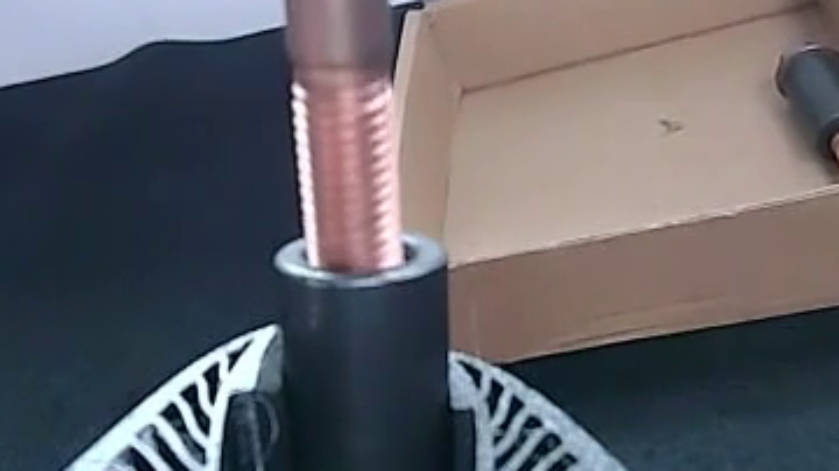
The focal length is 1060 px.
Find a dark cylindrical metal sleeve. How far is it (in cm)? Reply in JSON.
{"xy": [369, 427], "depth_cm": 12.0}
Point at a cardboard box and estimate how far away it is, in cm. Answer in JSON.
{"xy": [611, 171], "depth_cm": 35.3}
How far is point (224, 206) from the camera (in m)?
0.420
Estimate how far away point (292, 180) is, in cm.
41.7
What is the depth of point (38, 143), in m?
0.531
